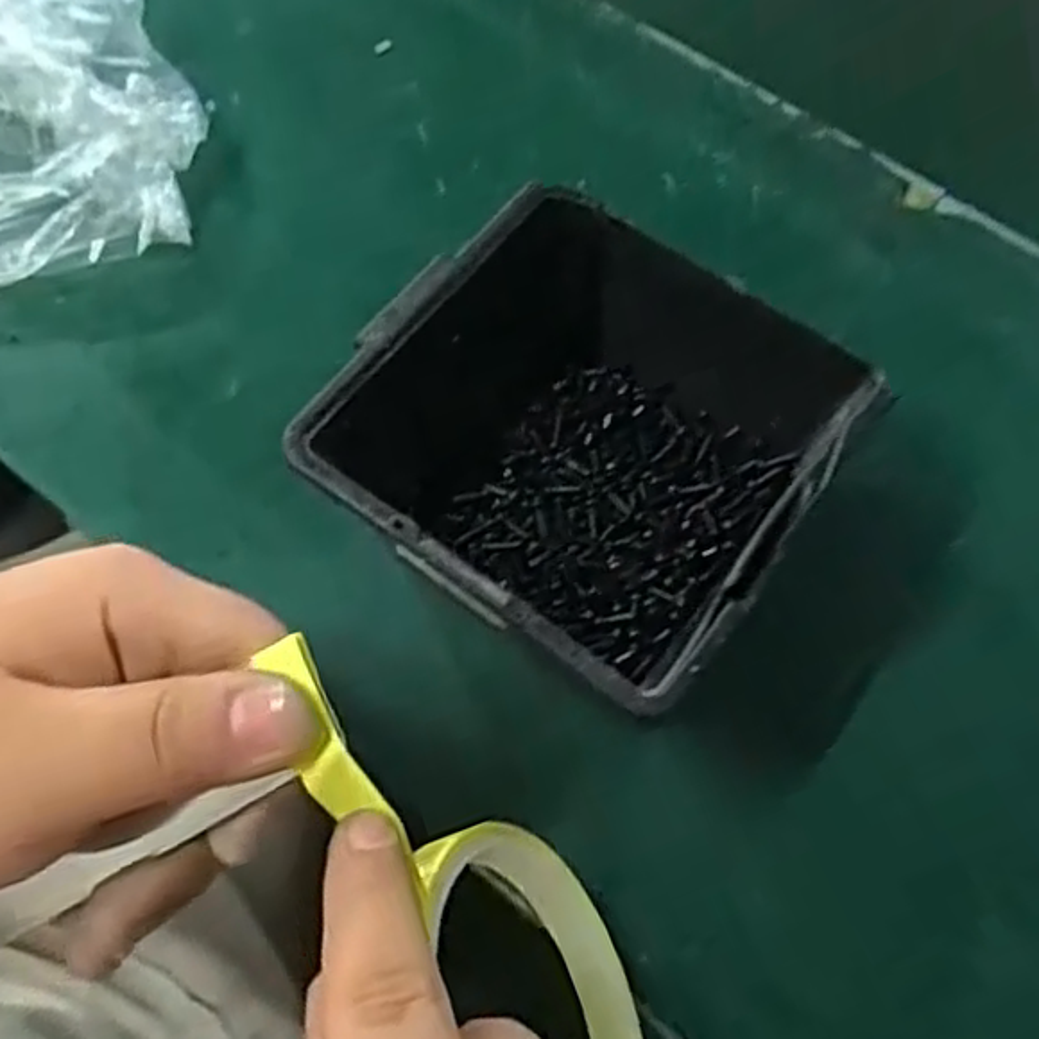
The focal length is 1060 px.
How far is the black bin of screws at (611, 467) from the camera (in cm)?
30.1
